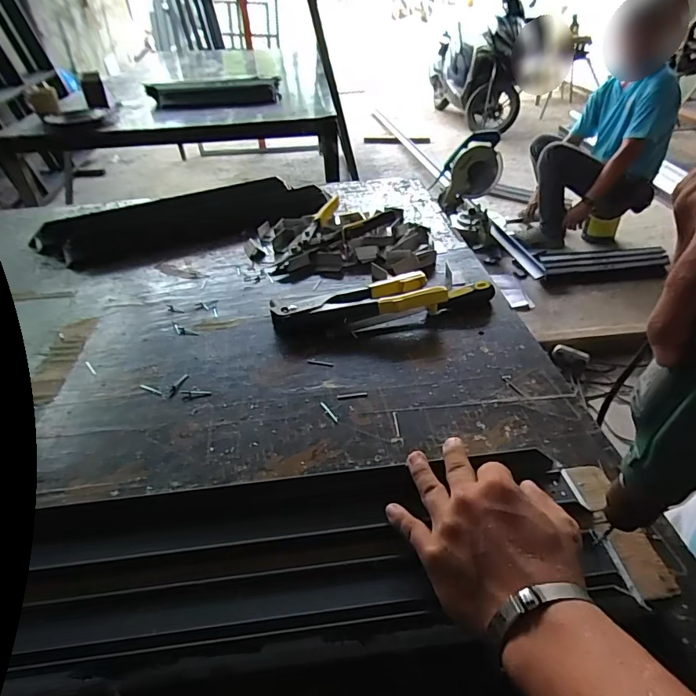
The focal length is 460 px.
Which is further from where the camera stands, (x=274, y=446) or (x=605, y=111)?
(x=605, y=111)

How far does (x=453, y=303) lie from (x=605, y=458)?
30.0 cm

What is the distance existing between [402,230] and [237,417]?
50.7 cm

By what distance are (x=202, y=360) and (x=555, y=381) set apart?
446 millimetres

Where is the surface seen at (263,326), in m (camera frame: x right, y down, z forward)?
(-0.123, -0.031, 0.674)

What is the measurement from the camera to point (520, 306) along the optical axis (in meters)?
2.073

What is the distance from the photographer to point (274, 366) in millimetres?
597

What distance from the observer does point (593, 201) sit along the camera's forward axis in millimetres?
2342

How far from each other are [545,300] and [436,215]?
1.350 m

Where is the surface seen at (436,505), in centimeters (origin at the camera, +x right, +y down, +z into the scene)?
(6.2, 11.1, 32.5)

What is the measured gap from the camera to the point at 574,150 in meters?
2.370

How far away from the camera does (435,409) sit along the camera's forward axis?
1.709ft

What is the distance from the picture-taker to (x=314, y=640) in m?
0.295

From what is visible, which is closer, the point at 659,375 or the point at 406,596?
the point at 659,375

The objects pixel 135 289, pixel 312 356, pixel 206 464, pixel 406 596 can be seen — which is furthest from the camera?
pixel 135 289

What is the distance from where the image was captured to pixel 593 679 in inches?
8.09

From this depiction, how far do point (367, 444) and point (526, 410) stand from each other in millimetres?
182

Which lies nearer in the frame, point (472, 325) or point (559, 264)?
point (472, 325)

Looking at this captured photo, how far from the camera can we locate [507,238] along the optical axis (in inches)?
98.93

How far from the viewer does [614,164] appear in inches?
86.01

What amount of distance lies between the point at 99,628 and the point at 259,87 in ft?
7.074

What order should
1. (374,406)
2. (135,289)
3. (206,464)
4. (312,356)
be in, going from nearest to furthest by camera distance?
1. (206,464)
2. (374,406)
3. (312,356)
4. (135,289)

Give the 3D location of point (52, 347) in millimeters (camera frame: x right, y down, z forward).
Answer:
(-427, -1, 665)
